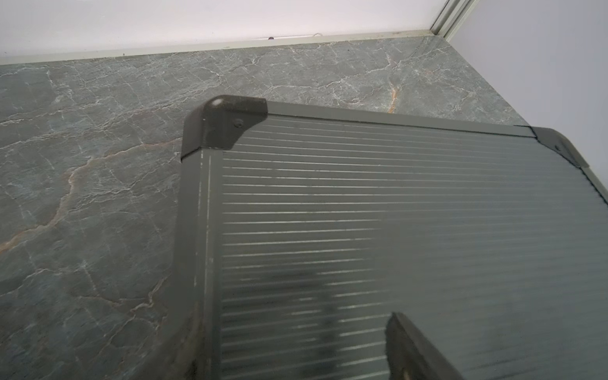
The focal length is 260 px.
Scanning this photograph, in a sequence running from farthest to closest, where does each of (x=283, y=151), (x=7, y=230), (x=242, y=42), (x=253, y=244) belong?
(x=242, y=42) > (x=7, y=230) > (x=283, y=151) > (x=253, y=244)

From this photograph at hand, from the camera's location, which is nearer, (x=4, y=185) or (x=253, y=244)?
(x=253, y=244)

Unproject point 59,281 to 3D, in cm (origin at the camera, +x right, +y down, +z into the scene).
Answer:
(-16.8, 5.9, 17.4)

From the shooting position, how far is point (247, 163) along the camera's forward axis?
140 mm

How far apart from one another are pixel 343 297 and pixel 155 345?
0.450ft

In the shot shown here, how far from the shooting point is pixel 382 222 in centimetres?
15.3

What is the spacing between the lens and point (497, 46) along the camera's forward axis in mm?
486

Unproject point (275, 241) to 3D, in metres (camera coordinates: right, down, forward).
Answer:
(-0.014, 0.023, 0.127)

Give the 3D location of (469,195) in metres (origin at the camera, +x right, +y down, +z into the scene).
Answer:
(0.109, 0.003, 0.181)

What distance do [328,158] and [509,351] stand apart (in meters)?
0.127

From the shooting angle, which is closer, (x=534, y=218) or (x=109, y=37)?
(x=534, y=218)

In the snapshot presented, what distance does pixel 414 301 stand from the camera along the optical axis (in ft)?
0.441

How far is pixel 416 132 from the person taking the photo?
0.197m

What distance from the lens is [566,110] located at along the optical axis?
0.439 metres

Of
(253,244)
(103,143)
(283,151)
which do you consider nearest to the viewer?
(253,244)

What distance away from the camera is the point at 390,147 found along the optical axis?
182 mm

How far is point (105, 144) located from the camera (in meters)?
0.228

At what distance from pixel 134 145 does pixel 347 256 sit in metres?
0.218

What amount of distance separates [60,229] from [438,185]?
0.894 ft

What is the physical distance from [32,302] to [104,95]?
18.3 centimetres

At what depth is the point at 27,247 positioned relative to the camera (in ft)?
0.580

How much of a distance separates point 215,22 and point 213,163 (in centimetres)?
28.9

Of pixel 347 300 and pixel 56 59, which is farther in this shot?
pixel 56 59
